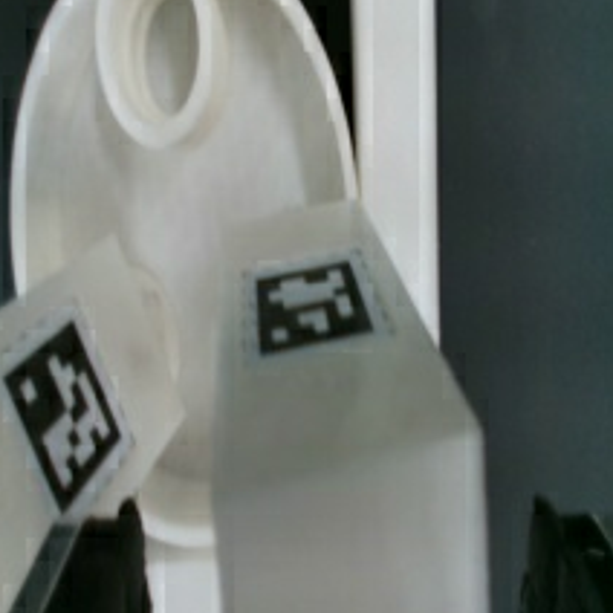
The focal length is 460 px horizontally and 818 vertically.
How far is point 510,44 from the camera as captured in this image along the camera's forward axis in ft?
0.485

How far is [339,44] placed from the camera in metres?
0.148

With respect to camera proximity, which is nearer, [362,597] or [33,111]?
[362,597]

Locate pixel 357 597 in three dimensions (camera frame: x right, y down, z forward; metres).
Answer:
(0.007, 0.024, 0.066)

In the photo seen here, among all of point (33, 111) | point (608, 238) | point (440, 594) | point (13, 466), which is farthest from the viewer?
point (608, 238)

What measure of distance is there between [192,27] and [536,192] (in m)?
0.116

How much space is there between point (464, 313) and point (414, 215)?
4.3cm

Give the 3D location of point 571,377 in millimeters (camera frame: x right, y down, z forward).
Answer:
(92, 14, 159)

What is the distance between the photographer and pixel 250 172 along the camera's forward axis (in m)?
0.148

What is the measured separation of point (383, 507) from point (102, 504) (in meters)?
0.073

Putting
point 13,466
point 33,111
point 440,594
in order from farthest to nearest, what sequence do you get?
point 33,111 → point 13,466 → point 440,594

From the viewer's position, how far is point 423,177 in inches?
4.94

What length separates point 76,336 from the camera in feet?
0.372

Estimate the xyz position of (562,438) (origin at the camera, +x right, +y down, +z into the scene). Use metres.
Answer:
(0.090, 0.026, 0.162)

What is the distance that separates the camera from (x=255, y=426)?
70 mm

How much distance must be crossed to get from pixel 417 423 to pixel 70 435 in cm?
8.0

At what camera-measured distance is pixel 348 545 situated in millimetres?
66

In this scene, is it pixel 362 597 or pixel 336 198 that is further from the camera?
pixel 336 198

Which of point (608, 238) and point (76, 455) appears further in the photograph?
point (608, 238)

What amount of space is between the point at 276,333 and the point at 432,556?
0.116 feet

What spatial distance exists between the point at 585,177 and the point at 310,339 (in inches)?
4.64

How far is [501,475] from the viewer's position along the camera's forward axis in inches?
6.46

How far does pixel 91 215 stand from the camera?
0.149 metres
